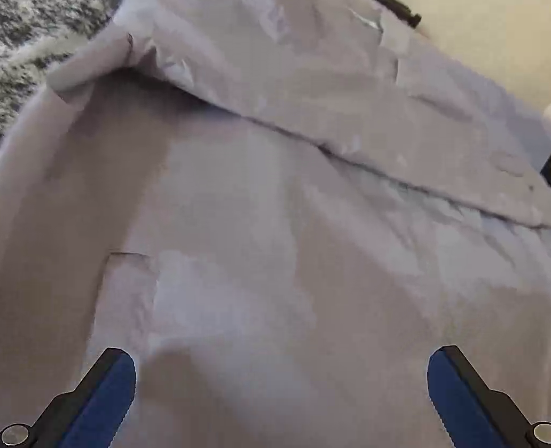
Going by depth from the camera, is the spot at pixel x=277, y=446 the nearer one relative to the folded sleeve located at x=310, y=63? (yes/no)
yes
